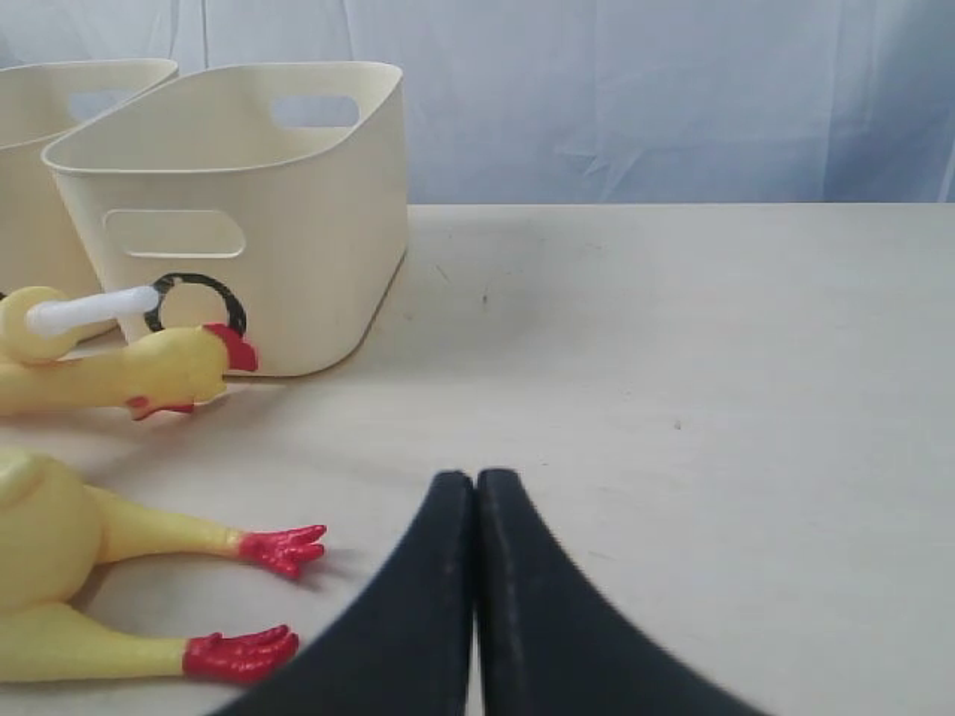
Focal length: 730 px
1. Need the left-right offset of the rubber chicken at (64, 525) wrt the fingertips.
16.8cm to the left
